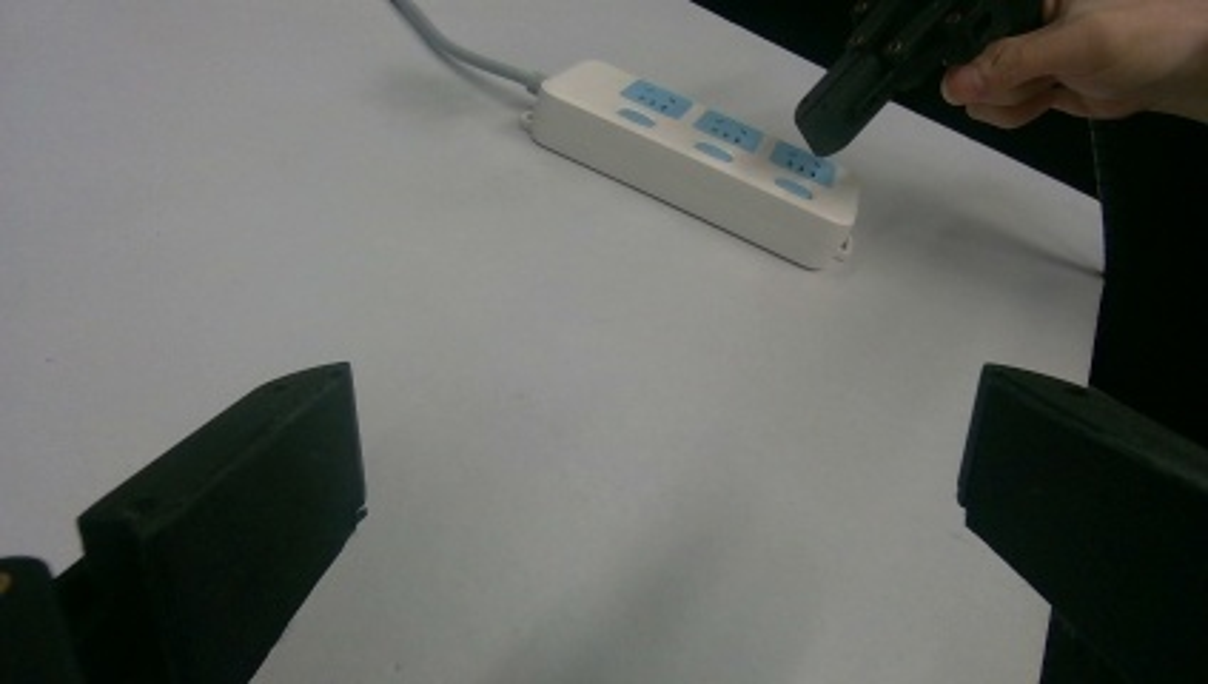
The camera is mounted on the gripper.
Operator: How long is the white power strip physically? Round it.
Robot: 16 cm
